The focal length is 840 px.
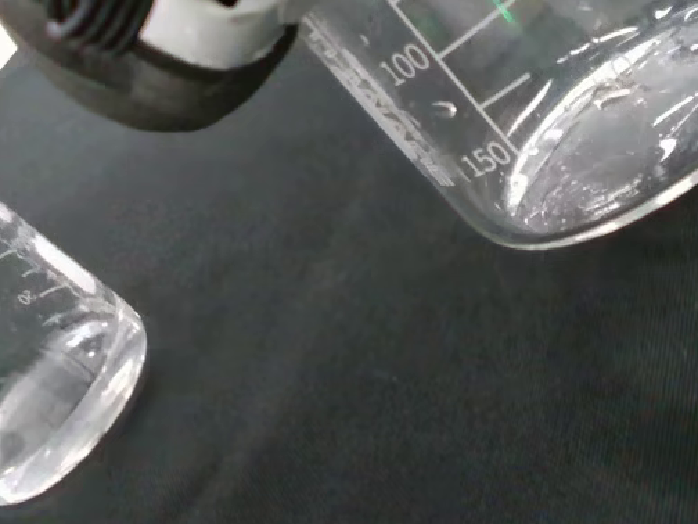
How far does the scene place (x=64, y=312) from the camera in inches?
8.78

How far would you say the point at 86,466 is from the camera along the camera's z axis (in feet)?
0.71

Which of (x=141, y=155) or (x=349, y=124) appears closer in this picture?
(x=349, y=124)

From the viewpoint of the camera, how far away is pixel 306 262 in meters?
0.22

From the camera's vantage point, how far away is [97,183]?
1.144ft

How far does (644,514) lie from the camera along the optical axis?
0.390 ft

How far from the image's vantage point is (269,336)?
205 mm

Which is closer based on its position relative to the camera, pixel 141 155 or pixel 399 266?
pixel 399 266

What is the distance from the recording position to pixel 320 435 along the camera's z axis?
171 mm

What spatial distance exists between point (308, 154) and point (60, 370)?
93 millimetres

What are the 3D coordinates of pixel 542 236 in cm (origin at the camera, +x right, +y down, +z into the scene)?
(3.5, -0.5, 15.4)

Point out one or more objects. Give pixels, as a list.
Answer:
- held beaker (579, 88)

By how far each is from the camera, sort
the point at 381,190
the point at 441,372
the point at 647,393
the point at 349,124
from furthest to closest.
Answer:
the point at 349,124, the point at 381,190, the point at 441,372, the point at 647,393

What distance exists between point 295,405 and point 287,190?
0.08 meters

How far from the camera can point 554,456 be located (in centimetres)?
13.4

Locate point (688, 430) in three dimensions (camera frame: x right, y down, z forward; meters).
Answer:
(0.050, 0.025, 0.123)

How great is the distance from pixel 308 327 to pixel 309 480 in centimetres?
4.3

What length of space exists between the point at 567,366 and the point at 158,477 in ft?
0.33
